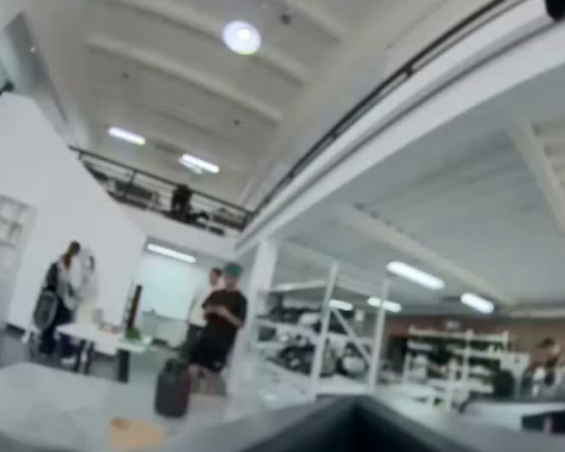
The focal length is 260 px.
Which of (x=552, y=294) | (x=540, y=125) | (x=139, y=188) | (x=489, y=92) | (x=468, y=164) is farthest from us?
(x=139, y=188)

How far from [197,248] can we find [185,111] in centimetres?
405.8

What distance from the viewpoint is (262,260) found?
12.685 ft

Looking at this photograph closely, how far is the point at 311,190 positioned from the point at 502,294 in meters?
4.887

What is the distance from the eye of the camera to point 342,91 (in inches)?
167.46

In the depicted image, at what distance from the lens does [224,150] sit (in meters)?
8.656

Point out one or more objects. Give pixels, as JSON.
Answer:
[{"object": "container", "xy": [133, 432]}]

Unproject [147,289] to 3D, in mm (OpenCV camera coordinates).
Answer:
(-3285, 1398, 6004)

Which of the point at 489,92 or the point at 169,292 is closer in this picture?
the point at 489,92

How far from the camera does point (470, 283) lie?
3716 mm

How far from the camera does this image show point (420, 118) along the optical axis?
1403 mm

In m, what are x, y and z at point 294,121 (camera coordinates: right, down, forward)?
(0.195, -2.251, 5.539)

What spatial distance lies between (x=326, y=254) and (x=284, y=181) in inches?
65.04

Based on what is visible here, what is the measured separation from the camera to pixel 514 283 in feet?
11.533

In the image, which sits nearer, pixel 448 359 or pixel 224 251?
pixel 448 359

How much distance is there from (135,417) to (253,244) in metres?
3.825

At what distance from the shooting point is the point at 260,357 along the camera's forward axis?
9.049ft

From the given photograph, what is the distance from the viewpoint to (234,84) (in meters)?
6.313
